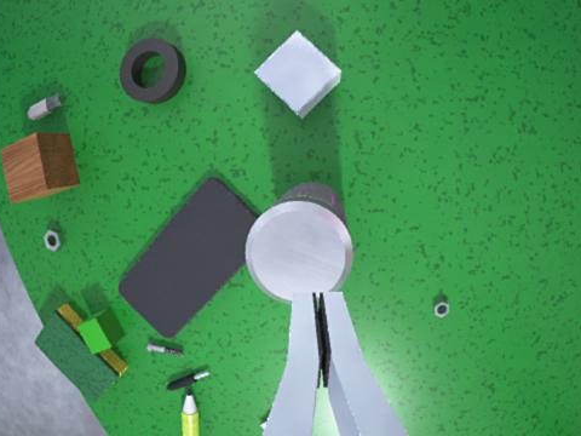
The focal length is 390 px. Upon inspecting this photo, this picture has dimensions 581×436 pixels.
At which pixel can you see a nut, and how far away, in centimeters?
(443, 311), 31.6 centimeters

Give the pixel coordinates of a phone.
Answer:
(190, 258)

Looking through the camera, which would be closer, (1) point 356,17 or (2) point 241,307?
(1) point 356,17

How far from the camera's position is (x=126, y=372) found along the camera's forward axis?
1.198ft

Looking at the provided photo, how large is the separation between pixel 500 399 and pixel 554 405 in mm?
77

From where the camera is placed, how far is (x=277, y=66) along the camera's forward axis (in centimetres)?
26.0

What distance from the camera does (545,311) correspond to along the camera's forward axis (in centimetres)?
31.0

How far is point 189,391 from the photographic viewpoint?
0.349m

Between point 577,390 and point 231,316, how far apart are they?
0.380 meters

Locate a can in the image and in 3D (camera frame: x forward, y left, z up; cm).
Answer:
(300, 244), at (18.5, -0.5, -1.2)

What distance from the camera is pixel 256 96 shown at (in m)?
0.307

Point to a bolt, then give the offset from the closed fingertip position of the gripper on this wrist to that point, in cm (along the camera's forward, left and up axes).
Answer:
(164, 349), offset (22.4, 12.9, -9.5)

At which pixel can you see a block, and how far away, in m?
(299, 74), 0.259 m

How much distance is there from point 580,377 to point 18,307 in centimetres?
146.7

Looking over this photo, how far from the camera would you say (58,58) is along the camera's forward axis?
31.8 centimetres

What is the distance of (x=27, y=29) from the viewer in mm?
316

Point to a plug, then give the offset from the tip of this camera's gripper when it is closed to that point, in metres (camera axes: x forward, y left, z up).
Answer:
(185, 380), offset (0.225, 0.109, -0.127)

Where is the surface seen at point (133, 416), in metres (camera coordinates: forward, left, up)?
(0.375, 0.175, -0.220)

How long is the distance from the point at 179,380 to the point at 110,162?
0.711 ft

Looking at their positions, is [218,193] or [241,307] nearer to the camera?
[218,193]

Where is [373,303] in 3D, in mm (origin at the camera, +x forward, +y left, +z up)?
(325, -71, -73)

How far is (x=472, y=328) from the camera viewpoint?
1.050 feet
